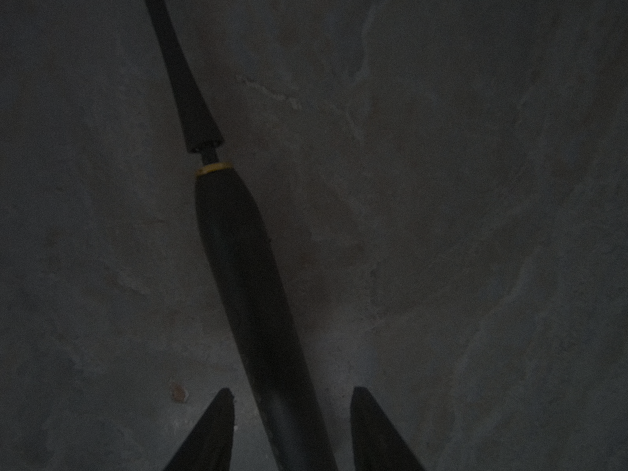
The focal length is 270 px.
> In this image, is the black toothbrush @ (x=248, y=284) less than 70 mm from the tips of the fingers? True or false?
true
